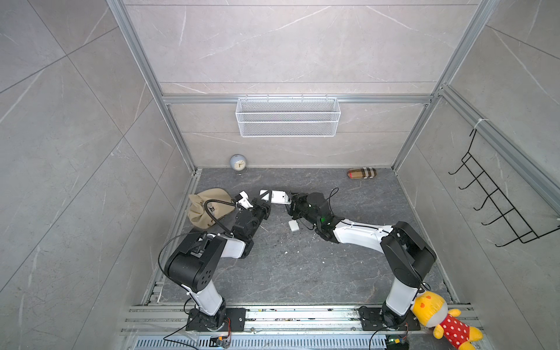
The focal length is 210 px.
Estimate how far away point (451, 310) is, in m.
0.726
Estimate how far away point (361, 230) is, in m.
0.586
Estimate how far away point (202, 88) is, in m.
0.909
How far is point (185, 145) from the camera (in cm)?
112.4
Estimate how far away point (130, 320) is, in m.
0.764
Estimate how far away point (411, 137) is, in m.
1.087
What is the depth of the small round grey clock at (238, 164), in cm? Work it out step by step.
Actual span ≈ 12.2 cm
Edge pixels: (238, 153), (238, 174)
Span in pixels = 174 − 153 = 21 px
Depth = focal length × actual span / span in pixels = 210 × 12.2 / 21 = 122.0 cm
